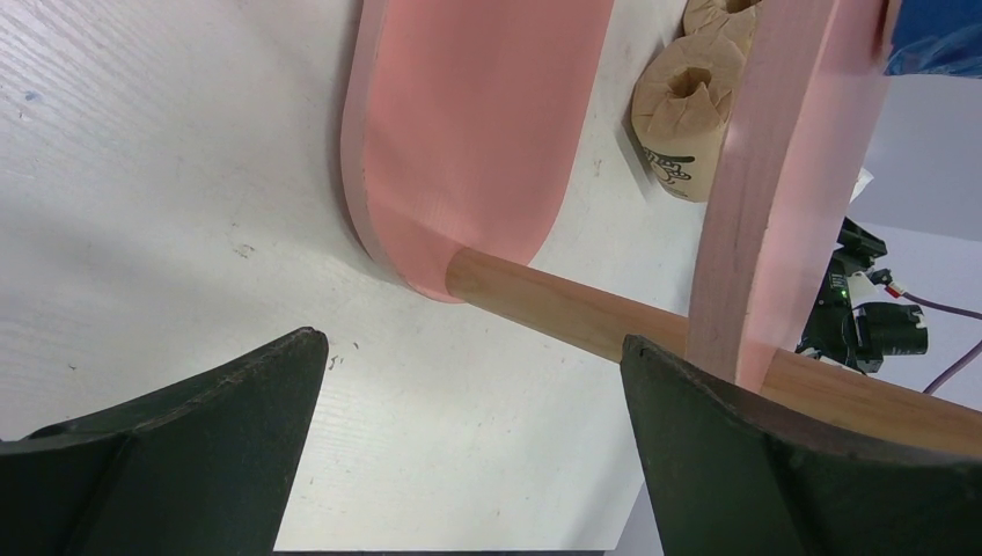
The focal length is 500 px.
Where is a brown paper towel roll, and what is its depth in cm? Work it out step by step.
Position in the image: (690, 80)
Opposite edges: (661, 182), (700, 35)
Apparent size = √((700 − 661)² + (182 − 35)²) = 152 px
True size ≈ 13.0 cm
Depth = focal length × true size / apparent size = 500 × 13.0 / 152 = 42.8 cm
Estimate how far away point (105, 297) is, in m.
0.18
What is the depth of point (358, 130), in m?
0.22
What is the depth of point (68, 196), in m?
0.17
